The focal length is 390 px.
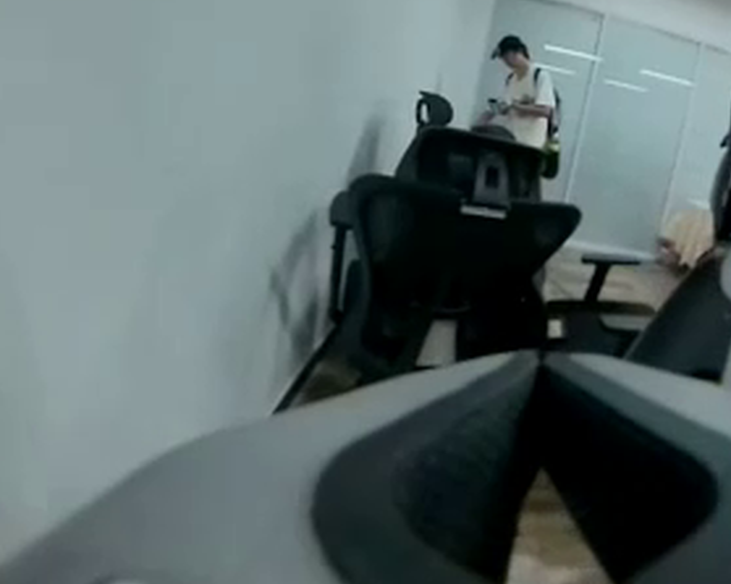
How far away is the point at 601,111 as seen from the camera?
284.3 centimetres

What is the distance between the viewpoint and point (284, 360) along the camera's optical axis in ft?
4.631

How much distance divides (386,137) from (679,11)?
3.266 m

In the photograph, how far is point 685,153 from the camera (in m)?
2.734

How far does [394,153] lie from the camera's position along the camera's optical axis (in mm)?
2136

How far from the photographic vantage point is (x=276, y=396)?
1.405m

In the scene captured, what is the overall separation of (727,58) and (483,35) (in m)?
2.532

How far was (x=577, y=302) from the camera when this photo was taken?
137.2 cm

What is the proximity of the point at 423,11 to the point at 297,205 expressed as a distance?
54.92 inches

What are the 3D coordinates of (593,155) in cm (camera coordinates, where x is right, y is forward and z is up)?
(203.5, 302.6, 118.2)

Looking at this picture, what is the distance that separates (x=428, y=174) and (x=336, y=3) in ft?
1.921

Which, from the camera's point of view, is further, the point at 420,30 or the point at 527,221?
the point at 420,30

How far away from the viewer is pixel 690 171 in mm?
2784

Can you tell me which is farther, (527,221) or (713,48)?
(713,48)

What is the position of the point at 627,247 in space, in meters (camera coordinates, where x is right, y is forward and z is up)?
(2.488, 3.272, 0.312)

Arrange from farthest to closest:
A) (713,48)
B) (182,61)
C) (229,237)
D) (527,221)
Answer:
1. (713,48)
2. (229,237)
3. (527,221)
4. (182,61)

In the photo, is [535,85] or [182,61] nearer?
[182,61]

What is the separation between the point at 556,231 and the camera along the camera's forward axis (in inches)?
32.13

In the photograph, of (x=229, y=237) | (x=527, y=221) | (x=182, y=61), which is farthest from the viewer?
(x=229, y=237)

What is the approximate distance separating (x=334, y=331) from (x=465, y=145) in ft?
4.233

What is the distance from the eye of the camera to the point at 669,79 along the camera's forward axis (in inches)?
98.98

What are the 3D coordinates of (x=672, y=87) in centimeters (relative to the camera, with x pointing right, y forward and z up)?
(276.1, 253.6, 179.6)

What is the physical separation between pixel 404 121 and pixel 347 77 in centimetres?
104.3
